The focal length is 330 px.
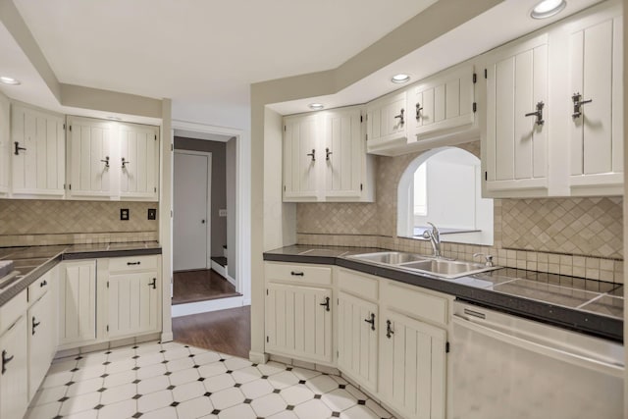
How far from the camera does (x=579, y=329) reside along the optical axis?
120 centimetres

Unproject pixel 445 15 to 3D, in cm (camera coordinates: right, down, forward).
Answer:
(67, -98, 168)

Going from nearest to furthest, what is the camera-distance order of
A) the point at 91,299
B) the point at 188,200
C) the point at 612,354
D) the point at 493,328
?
the point at 612,354
the point at 493,328
the point at 91,299
the point at 188,200

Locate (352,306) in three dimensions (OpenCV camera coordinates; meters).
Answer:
(0.27, 0.68, 2.31)

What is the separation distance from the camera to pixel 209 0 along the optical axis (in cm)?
173

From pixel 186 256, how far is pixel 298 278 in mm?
3698

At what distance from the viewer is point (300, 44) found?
2195 millimetres

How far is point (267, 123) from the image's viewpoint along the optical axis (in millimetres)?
2848

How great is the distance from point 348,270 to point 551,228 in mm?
1232

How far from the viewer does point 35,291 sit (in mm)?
2109

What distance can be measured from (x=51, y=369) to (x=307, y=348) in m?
2.05

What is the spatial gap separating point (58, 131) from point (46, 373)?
199cm

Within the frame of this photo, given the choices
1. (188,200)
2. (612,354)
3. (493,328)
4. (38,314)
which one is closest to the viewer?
(612,354)

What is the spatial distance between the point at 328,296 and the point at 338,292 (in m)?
0.09

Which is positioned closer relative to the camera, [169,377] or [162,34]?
[162,34]

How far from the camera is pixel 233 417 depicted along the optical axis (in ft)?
6.67

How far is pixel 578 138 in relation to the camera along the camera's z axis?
1.46 meters

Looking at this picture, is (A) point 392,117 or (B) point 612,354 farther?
(A) point 392,117

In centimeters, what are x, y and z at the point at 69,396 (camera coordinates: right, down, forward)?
(-166, 127, 225)

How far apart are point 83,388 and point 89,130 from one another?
7.22 feet

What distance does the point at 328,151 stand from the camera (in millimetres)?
2783

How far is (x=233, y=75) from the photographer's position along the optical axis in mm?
2676
